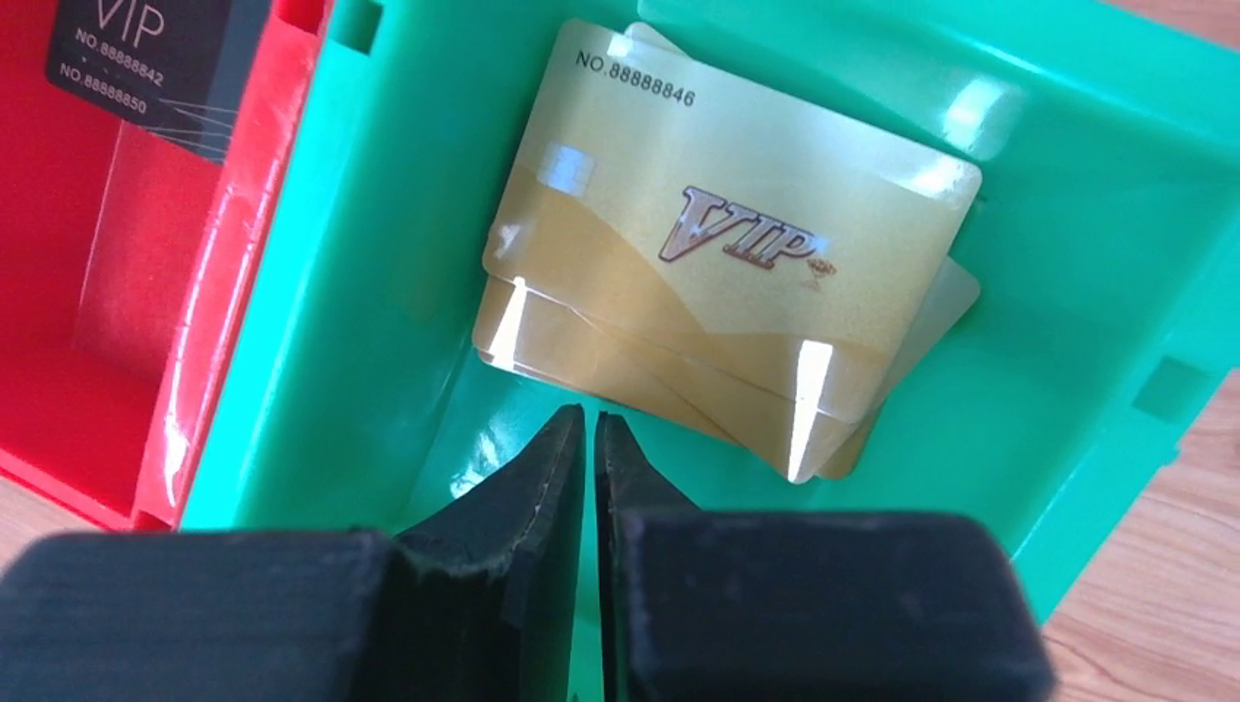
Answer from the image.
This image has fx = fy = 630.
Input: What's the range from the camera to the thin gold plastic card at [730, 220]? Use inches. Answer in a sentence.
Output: The camera sees the thin gold plastic card at [730, 220] at a depth of 4.8 inches.
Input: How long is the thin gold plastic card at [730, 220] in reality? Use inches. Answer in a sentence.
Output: Measured along its longest side, the thin gold plastic card at [730, 220] is about 3.3 inches.
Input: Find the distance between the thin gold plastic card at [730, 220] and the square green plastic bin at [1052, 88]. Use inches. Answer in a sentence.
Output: The distance of the thin gold plastic card at [730, 220] from the square green plastic bin at [1052, 88] is about 2.3 inches.
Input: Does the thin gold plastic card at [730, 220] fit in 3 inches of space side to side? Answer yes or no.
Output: yes
